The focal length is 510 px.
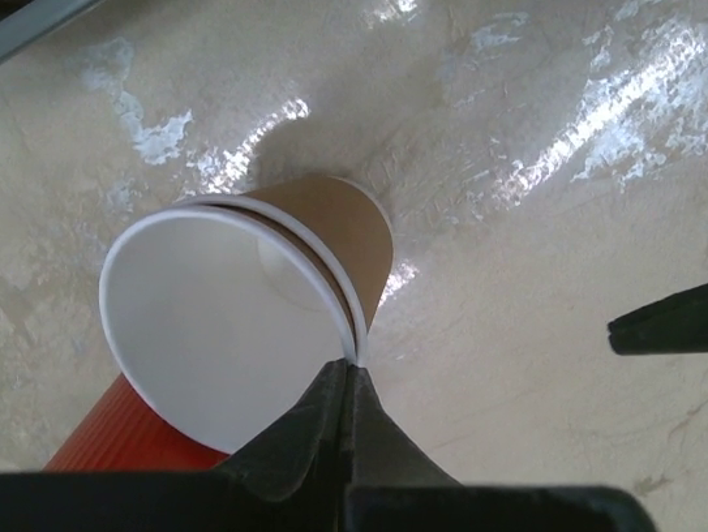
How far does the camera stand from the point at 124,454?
0.172 metres

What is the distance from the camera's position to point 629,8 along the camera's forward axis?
0.695 feet

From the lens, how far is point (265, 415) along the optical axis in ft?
0.597

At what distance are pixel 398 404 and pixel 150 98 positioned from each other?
0.207 meters

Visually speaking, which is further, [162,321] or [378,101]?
[378,101]

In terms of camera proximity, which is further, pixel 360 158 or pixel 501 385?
pixel 501 385

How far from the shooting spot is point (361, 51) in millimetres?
225

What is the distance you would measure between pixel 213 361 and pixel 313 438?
114 millimetres

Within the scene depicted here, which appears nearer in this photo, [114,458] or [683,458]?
[114,458]

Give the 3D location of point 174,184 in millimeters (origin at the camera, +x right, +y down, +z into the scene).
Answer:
(-88, -40, 254)

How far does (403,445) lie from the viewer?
0.084 meters

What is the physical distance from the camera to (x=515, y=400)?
291 mm

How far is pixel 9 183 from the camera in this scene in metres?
0.258

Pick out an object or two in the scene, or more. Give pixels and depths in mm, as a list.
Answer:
- lidless brown cup (326,232): 161 mm

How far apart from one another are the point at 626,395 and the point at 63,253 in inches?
12.69

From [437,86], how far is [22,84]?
0.189 meters

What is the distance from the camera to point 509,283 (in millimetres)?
263

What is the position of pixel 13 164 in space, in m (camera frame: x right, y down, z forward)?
(-0.166, -0.049, 0.254)
